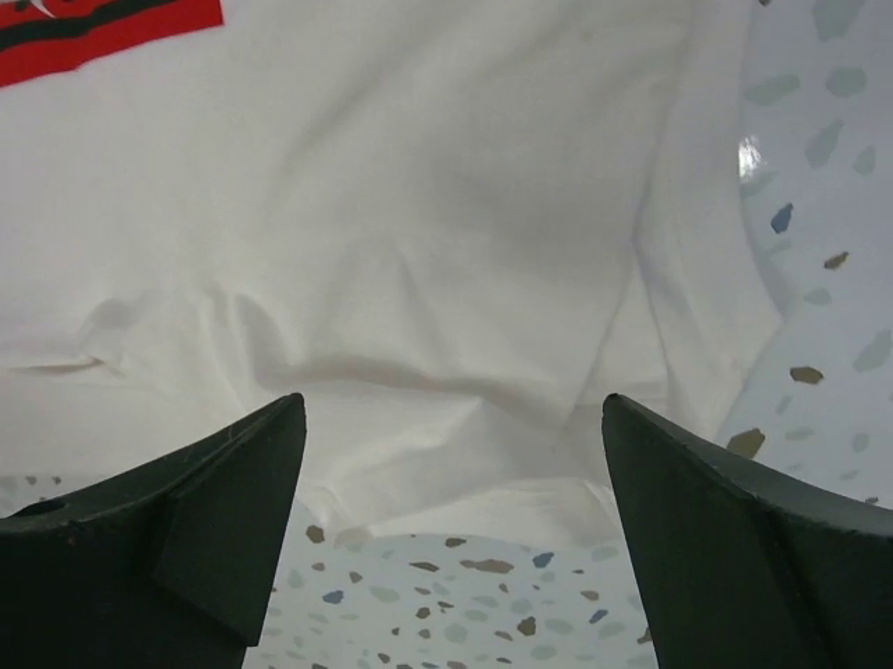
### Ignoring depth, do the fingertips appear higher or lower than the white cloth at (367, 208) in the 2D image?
Lower.

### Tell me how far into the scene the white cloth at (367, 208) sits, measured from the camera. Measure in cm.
22.5cm.

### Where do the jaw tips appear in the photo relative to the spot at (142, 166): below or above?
Below.

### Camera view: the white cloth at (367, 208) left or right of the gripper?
Left.

